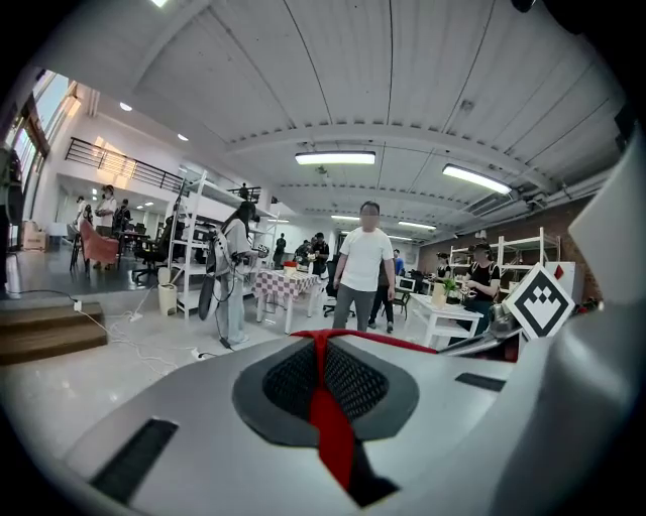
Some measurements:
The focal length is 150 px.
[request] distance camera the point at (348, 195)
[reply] 3.53 m
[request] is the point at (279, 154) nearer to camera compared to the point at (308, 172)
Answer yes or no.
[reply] yes
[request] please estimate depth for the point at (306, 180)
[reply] 3.41 m
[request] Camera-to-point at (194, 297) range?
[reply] 1.83 m
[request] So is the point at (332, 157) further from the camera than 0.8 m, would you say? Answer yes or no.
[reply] yes
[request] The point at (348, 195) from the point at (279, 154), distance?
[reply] 1.87 m
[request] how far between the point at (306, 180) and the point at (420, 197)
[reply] 2.73 m
